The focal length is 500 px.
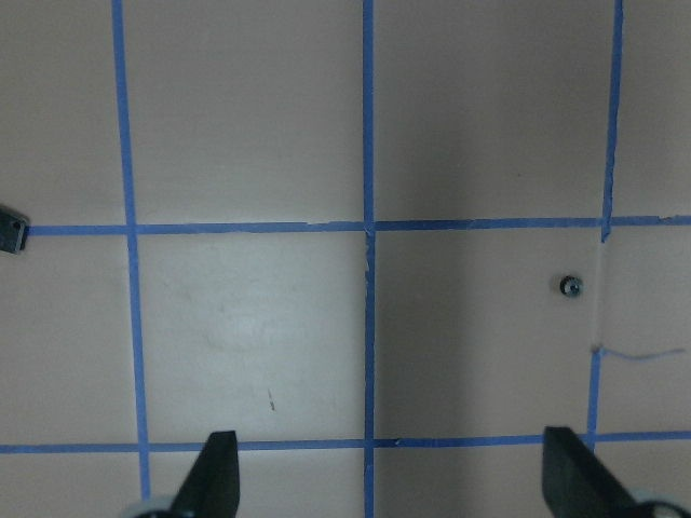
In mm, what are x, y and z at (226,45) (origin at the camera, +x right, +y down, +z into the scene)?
(-118, -208, 483)

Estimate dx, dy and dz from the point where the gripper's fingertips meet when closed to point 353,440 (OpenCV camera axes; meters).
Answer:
(-0.007, 0.137, 0.381)

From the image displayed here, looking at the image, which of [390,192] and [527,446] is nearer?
[390,192]

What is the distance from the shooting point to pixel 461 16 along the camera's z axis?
1.584ft

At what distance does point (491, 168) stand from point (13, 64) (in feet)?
1.571

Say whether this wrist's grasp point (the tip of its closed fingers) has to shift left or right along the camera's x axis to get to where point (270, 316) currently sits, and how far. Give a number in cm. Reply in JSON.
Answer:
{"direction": "left", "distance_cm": 9.3}

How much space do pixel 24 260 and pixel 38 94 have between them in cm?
16.6

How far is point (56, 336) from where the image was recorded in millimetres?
520

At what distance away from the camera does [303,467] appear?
54.4 centimetres

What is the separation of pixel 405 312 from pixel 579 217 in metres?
0.202

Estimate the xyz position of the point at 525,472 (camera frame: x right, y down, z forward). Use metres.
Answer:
(0.194, 0.232, 0.549)

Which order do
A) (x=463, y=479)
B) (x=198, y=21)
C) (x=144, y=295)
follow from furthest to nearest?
(x=463, y=479)
(x=144, y=295)
(x=198, y=21)

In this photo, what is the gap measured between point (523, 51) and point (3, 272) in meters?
0.566

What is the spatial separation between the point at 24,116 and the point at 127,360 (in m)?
0.264

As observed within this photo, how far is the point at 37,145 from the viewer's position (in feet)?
1.617

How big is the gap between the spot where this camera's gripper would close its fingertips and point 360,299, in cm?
36.0

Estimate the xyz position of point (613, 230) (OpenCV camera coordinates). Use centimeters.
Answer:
(27.3, -3.1, 51.4)

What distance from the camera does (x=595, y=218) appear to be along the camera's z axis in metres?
0.512

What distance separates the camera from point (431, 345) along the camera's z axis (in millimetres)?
528

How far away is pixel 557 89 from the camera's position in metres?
0.493

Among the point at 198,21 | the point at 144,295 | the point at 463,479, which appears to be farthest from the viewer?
the point at 463,479

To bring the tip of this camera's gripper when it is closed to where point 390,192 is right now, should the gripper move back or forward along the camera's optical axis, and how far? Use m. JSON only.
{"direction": "forward", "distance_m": 0.345}

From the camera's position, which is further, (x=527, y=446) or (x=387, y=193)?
(x=527, y=446)

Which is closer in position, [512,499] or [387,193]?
[387,193]

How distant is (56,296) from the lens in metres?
0.514

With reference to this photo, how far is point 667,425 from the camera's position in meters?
0.545

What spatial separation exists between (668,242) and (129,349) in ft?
1.875
